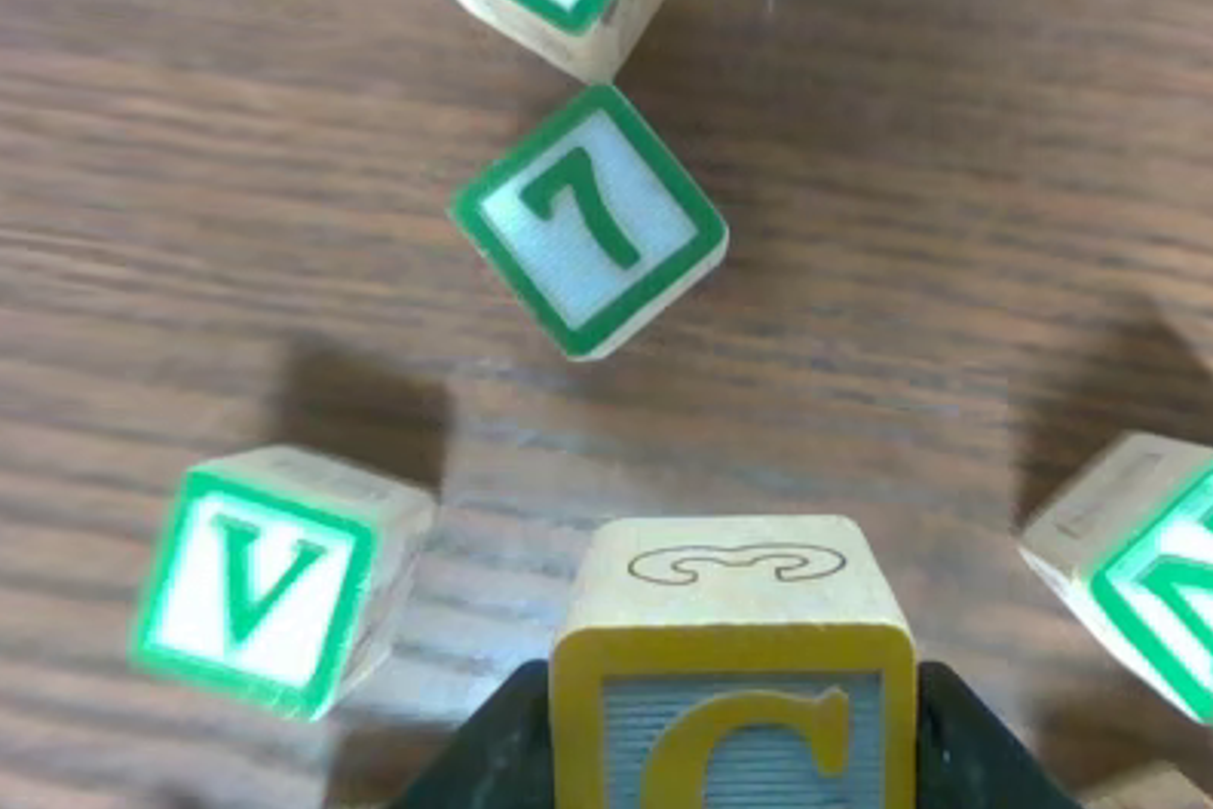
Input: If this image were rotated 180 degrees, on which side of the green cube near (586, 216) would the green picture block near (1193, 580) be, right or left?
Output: left
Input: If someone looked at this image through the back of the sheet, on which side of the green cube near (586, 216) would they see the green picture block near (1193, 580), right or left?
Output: left
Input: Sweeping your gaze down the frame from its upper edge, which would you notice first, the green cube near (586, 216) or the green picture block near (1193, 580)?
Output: the green cube
